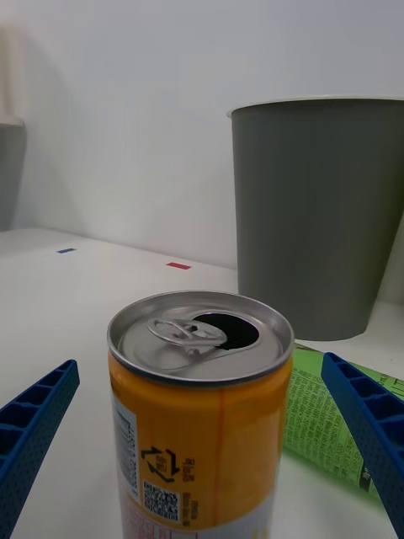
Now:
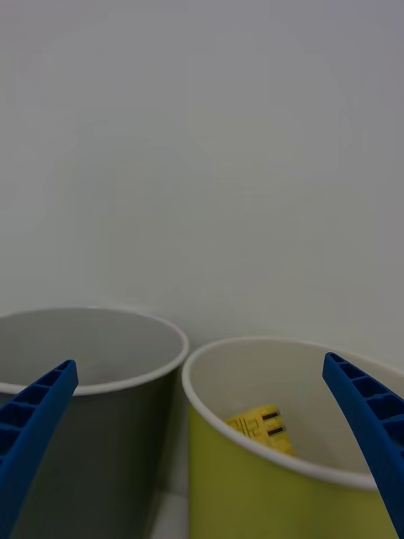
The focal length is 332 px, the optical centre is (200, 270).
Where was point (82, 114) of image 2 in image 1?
out of view
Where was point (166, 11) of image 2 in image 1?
out of view
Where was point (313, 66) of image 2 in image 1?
out of view
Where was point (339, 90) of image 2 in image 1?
out of view
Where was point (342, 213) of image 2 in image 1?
out of view
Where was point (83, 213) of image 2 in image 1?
[306, 22]
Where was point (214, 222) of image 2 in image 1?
out of view
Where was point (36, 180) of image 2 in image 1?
[258, 2]
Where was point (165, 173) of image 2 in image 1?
out of view
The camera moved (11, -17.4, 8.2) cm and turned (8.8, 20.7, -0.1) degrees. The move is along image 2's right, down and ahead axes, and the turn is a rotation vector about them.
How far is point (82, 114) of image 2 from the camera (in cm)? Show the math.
Match in image 1: out of view, so can't triangulate
Estimated depth ≈ 37.5 cm
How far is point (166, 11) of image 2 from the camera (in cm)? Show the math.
Match in image 1: out of view, so can't triangulate
Estimated depth ≈ 33.8 cm
